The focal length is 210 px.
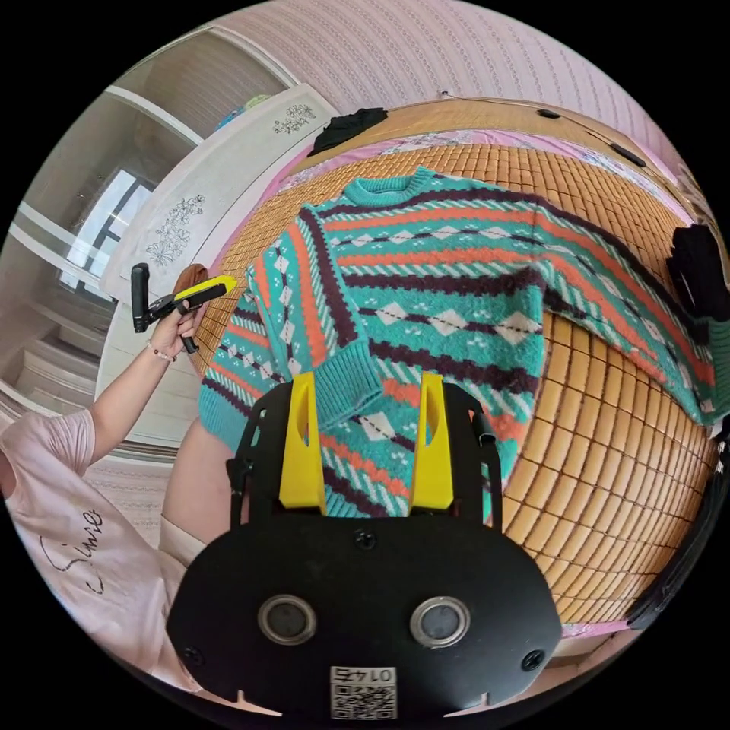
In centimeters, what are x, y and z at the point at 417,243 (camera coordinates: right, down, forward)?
(8.5, -20.2, 29.9)

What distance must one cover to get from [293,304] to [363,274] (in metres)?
0.150

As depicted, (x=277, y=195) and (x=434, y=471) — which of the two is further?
(x=277, y=195)

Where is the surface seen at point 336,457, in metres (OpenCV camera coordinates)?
(-0.036, 0.110, 0.258)

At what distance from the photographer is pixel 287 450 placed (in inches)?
2.90

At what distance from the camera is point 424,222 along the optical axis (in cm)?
30.7

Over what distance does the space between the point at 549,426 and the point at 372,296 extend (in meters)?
0.286

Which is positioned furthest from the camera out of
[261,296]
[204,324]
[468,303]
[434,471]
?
[204,324]

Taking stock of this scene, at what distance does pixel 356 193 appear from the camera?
403mm

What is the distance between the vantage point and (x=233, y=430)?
0.379 m

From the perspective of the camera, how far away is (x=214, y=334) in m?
0.594

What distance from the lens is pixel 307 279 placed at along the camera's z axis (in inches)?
15.28

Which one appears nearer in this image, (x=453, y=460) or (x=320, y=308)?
(x=453, y=460)

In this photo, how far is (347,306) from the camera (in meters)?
0.320

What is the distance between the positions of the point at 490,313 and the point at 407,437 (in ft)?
0.552

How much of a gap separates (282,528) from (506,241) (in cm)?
35.6

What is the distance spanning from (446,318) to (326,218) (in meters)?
0.411

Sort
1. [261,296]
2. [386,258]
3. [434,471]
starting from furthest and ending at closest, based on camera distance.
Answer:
[261,296] > [386,258] > [434,471]

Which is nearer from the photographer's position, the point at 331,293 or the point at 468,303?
the point at 468,303

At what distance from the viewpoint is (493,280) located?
0.216m

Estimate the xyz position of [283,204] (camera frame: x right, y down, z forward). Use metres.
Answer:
(-0.346, -0.709, 0.708)

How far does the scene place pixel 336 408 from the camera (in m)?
0.270

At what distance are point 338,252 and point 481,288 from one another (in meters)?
0.278
